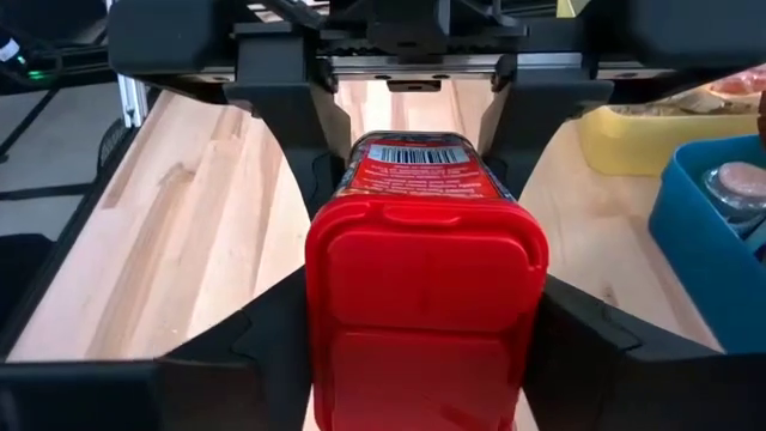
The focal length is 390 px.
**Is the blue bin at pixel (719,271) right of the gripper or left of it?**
Pretty sure it's right.

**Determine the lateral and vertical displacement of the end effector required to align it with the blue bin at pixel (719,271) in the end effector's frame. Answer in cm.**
The alignment correction needed for the blue bin at pixel (719,271) in the gripper's frame is 19.0 centimeters to the right and 5.6 centimeters down.

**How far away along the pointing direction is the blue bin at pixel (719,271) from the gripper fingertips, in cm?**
10.6 centimeters along the approach axis.

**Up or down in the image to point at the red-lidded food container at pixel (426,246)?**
Shift up, then it points at the red-lidded food container at pixel (426,246).

